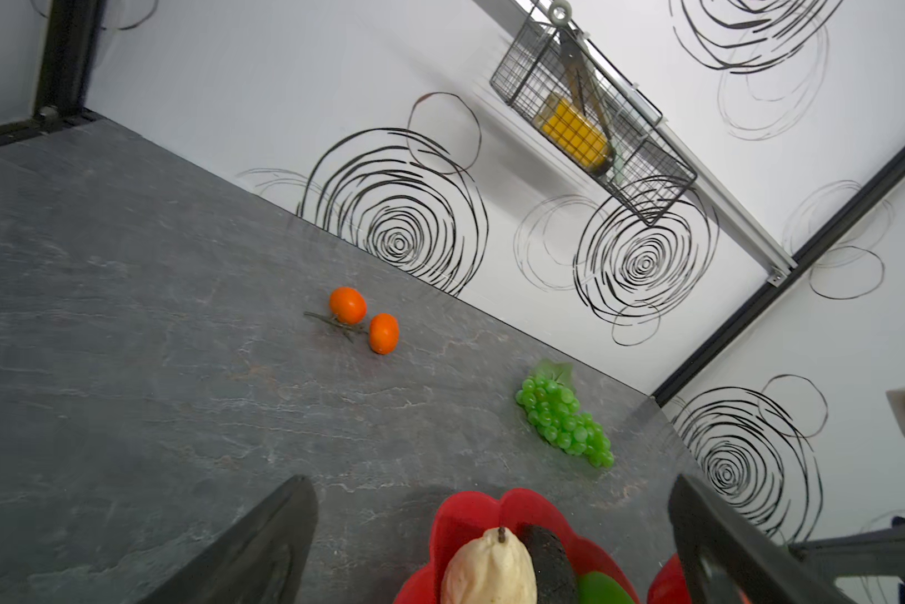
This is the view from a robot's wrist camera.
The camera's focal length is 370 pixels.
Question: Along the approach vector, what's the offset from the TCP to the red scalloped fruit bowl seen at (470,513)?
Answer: 126 millimetres

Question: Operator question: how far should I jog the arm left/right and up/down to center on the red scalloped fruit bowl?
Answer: 17 millimetres to the left; 201 millimetres down

